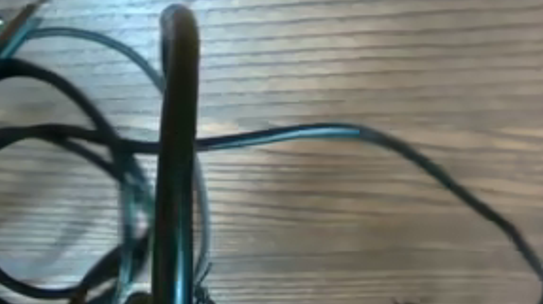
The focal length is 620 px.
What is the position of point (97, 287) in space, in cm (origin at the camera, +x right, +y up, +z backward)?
(-8.9, -6.9, -30.9)

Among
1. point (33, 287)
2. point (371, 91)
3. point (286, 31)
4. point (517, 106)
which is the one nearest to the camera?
point (33, 287)

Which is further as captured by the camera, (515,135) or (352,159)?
(515,135)

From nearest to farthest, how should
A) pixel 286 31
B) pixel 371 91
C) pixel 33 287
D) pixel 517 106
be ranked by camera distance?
pixel 33 287 → pixel 286 31 → pixel 371 91 → pixel 517 106

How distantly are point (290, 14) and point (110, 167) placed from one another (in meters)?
0.122

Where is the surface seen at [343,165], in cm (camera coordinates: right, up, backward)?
(3.8, -0.7, -35.1)

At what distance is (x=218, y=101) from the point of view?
1.035ft

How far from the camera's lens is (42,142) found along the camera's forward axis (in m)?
0.285

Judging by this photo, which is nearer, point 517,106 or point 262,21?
point 262,21

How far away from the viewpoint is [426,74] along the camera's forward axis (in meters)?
0.361

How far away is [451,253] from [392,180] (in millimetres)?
64

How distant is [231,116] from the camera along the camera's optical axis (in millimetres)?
320

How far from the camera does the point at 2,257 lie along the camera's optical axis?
28.8 centimetres

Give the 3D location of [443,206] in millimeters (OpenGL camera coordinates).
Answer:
(99, -31, -383)

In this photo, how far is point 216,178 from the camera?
0.324 m

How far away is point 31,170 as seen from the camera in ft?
0.936

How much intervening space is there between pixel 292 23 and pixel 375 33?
0.163 feet

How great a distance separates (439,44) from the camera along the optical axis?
1.181ft

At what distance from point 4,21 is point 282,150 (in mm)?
156

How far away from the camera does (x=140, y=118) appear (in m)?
0.301

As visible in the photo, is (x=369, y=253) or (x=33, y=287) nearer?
(x=33, y=287)

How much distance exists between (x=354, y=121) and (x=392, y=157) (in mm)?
33

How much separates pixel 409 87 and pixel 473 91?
43mm
